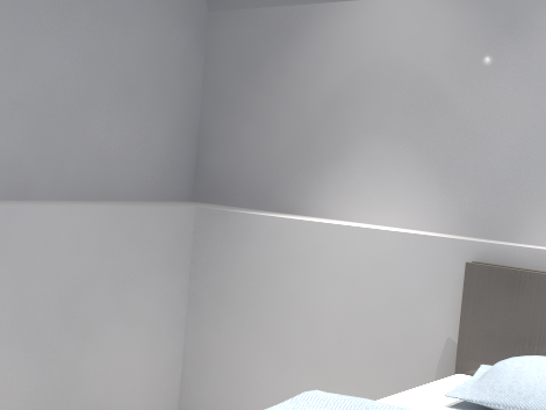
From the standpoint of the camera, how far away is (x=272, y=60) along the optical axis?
463 centimetres

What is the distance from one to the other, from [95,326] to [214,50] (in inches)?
57.8

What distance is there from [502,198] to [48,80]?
1828 millimetres

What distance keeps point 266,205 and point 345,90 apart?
64cm

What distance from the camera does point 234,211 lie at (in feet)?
14.6

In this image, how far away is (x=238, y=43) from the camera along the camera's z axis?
15.5ft

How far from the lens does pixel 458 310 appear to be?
402 cm

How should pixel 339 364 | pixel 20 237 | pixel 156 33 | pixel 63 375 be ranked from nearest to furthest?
pixel 20 237 → pixel 63 375 → pixel 339 364 → pixel 156 33

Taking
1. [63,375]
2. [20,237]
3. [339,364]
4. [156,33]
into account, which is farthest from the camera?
[156,33]

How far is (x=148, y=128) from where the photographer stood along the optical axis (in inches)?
179

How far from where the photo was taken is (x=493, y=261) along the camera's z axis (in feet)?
13.0

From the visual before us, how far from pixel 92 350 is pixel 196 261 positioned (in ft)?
2.17

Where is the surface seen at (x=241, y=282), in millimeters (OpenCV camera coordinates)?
(-138, 329, 4427)

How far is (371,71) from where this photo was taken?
4370mm

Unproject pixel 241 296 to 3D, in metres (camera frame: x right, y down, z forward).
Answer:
(-0.14, 0.39, 4.43)

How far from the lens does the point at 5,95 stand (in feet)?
12.5

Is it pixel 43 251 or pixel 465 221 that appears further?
pixel 465 221

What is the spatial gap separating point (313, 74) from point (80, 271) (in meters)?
1.35

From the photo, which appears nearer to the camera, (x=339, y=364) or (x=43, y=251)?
(x=43, y=251)

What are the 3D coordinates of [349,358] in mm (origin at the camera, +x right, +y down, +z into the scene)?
(299, 609, 4219)

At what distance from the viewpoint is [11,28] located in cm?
380

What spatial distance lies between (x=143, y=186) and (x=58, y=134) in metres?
0.60

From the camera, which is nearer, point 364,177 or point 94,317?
point 94,317
